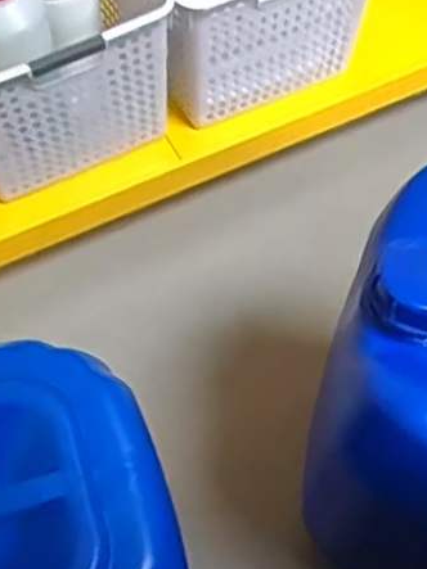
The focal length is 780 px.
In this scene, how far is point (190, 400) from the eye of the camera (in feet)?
3.357

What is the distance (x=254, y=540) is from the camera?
2.797ft

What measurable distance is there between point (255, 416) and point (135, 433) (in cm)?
34.5

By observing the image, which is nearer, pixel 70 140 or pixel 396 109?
pixel 70 140

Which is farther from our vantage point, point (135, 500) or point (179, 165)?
point (179, 165)

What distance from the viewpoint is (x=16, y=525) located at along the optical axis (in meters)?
0.499

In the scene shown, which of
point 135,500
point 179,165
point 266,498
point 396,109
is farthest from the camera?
point 396,109

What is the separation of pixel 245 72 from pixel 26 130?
270 mm

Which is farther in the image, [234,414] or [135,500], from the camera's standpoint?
[234,414]

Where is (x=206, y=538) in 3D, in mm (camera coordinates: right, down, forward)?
(-8, 276, 865)

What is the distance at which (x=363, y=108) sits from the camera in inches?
41.18

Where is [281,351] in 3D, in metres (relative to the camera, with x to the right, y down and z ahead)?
(0.078, 0.077, 0.916)

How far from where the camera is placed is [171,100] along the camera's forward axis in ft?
3.053

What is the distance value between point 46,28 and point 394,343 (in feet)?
1.684

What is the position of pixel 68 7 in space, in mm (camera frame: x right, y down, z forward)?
(-159, -306, 842)

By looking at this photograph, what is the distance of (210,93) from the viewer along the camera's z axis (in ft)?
2.992

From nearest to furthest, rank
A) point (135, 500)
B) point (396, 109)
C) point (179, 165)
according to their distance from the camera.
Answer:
point (135, 500), point (179, 165), point (396, 109)

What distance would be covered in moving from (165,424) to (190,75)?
1.444 ft

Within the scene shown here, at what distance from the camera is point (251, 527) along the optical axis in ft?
2.805

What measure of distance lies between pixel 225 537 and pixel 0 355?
0.406 m

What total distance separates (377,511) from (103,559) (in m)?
0.240

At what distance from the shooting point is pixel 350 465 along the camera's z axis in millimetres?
611

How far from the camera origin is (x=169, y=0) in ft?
2.550
